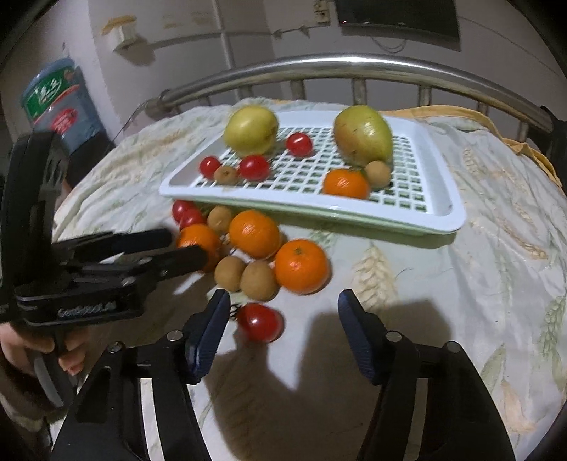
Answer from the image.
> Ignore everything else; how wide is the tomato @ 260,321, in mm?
Approximately 29 millimetres.
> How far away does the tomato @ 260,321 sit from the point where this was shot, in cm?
The camera is 11.9 centimetres from the tomato @ 260,321.
